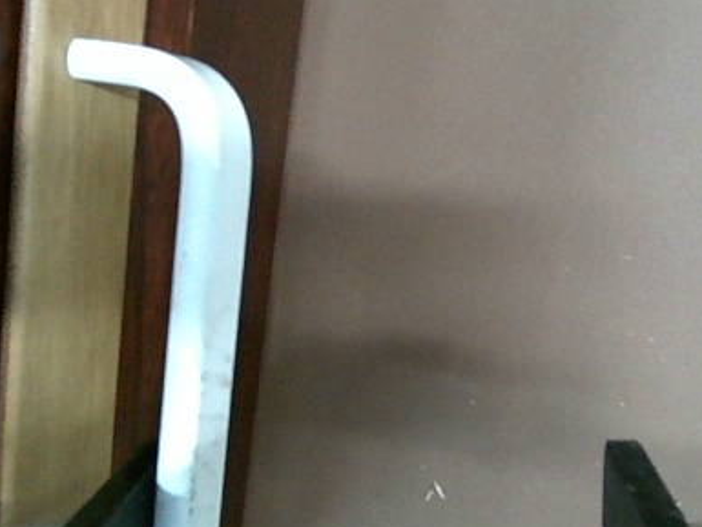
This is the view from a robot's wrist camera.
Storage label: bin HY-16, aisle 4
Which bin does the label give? Bin HY-16
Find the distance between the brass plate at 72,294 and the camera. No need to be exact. Roughly 17 cm from the viewpoint.
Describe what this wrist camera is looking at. A pale, bent bar that looks like a handle stands on the left, in front of a dark reddish-brown strip and a tan or brass-coloured strip. The rest of the view is a plain grey-brown surface with soft shadows and a few small light specks. Dark gripper parts show at the bottom edge.
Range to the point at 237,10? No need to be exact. That's 22 cm.
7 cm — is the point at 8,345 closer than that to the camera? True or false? False
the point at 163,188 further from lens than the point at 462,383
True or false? False
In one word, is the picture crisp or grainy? Grainy
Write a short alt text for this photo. A pale bent bar beside dark brown and tan strips, with a plain grey-brown surface to the right.
